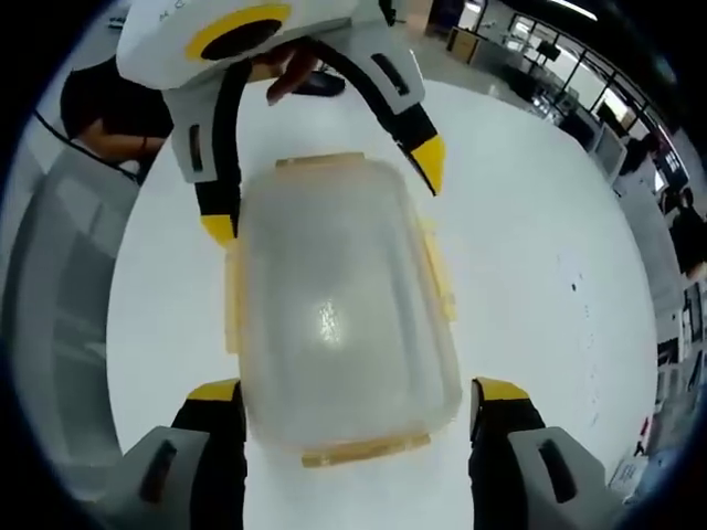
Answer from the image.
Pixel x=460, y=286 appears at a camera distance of 20 cm.
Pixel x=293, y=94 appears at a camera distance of 31 cm.
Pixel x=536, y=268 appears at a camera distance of 22 cm.
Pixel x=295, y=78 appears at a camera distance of 11 cm.
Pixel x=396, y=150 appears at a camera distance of 26 cm.
